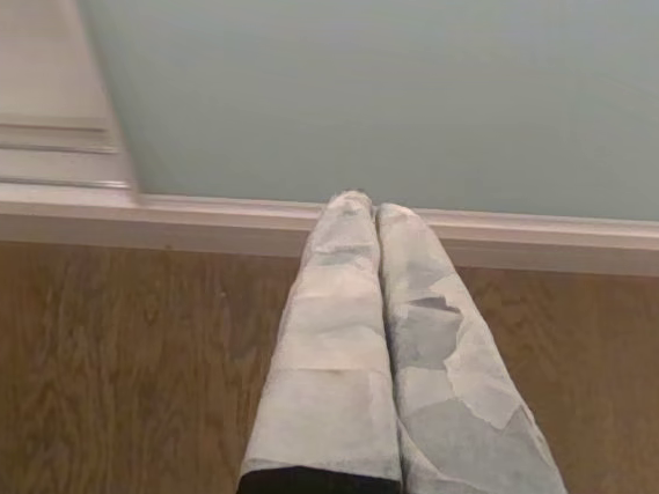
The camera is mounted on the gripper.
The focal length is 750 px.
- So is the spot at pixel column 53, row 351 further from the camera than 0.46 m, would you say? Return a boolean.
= True
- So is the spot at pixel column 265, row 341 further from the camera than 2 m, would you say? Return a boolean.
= False
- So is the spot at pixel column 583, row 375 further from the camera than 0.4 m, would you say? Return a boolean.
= True
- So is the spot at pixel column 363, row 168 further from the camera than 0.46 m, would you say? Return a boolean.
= True
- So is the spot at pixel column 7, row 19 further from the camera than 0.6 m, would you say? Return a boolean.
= True
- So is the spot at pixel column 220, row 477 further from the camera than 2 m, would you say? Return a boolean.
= False
